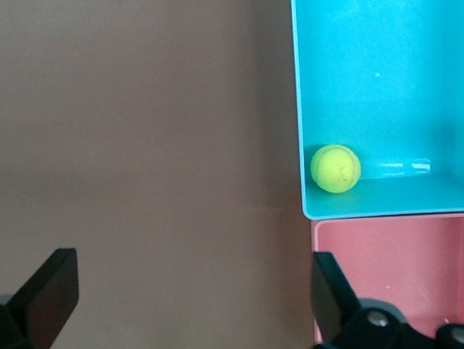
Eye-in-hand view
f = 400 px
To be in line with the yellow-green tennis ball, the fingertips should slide 16.1 centimeters right.
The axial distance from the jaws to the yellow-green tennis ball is 35.9 centimeters.
